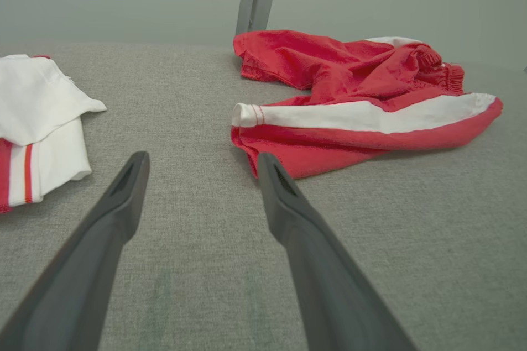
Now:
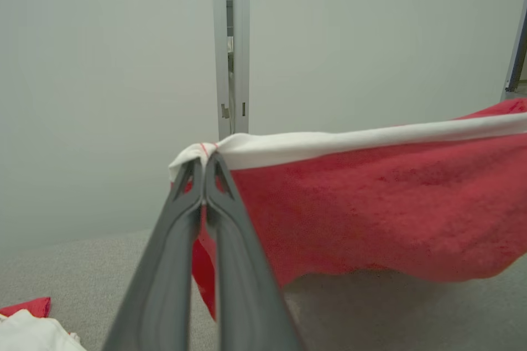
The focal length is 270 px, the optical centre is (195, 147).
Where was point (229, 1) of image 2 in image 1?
out of view
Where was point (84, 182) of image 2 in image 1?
[94, 1]
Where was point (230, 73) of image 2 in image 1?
out of view
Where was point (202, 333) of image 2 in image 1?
[189, 99]
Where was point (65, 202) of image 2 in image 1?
[73, 21]
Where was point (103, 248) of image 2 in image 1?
[106, 42]
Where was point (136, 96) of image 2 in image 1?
out of view
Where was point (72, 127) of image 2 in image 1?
out of view
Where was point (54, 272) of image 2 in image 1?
[56, 49]
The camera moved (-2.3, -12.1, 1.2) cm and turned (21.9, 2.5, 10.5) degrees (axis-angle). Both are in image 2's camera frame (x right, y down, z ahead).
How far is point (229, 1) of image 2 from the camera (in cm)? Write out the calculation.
Match in image 1: out of view, so can't triangulate
Depth ≈ 59.8 cm
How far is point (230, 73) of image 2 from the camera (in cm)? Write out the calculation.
Match in image 1: out of view, so can't triangulate
Depth ≈ 64.8 cm
